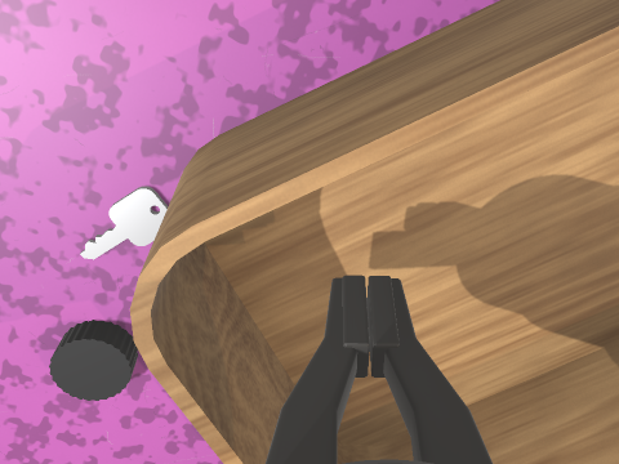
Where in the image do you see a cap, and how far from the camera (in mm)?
[94,360], 237 mm

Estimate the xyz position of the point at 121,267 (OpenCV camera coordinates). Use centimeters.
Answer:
(-8.1, 1.5, 23.5)

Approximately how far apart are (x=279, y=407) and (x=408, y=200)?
10.4 cm

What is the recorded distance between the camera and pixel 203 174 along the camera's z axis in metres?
0.17

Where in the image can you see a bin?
(489, 235)

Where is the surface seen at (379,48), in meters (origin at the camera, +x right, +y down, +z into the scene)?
(0.027, -0.071, 0.205)

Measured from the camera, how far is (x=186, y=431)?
0.907 ft

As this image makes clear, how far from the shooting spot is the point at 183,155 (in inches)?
8.51

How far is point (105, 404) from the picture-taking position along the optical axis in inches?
10.43

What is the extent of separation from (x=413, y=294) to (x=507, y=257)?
1.86 inches

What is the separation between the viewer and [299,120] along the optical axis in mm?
177

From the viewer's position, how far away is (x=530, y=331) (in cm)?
26.5

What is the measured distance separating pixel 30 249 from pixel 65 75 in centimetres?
7.5

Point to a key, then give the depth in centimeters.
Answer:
(130, 222), 22.3 centimeters

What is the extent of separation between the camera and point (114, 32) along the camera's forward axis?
7.70 inches

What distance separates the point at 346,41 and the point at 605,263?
0.16m

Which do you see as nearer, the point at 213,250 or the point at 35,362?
the point at 213,250

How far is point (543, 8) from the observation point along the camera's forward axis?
0.16 metres

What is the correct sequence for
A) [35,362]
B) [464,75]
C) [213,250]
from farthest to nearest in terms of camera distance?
[35,362], [213,250], [464,75]

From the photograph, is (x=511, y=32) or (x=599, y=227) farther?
(x=599, y=227)
